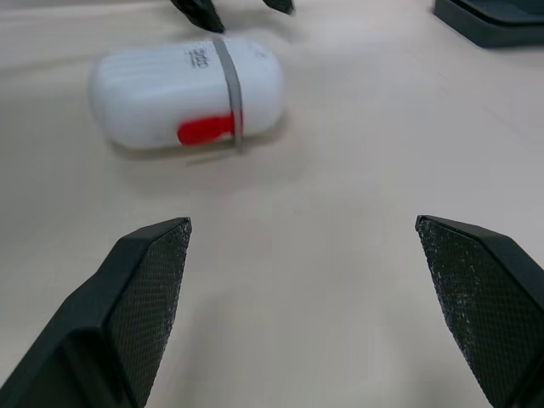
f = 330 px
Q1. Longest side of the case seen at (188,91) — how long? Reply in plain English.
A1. It comes to about 10.5 centimeters.

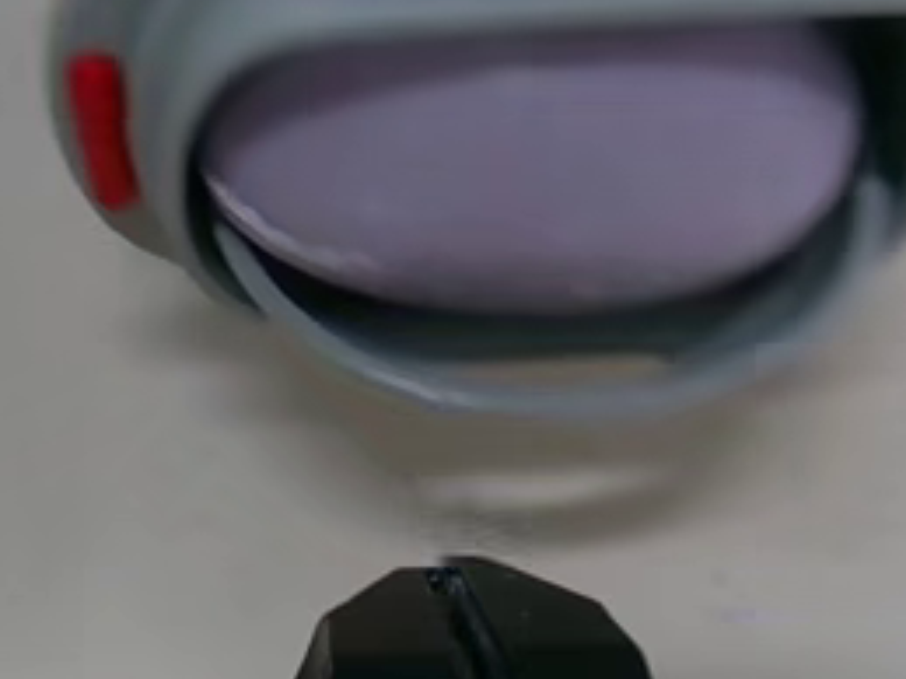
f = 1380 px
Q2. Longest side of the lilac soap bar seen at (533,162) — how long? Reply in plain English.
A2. It comes to about 4.8 centimeters.

